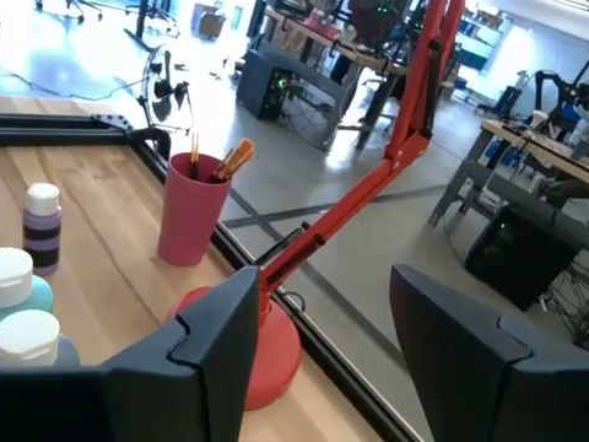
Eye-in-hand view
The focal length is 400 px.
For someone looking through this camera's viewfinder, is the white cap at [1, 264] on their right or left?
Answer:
left
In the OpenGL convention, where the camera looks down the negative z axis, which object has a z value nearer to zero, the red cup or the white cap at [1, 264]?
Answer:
the white cap
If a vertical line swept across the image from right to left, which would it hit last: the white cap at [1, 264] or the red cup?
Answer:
the white cap
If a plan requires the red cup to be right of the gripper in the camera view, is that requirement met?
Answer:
no
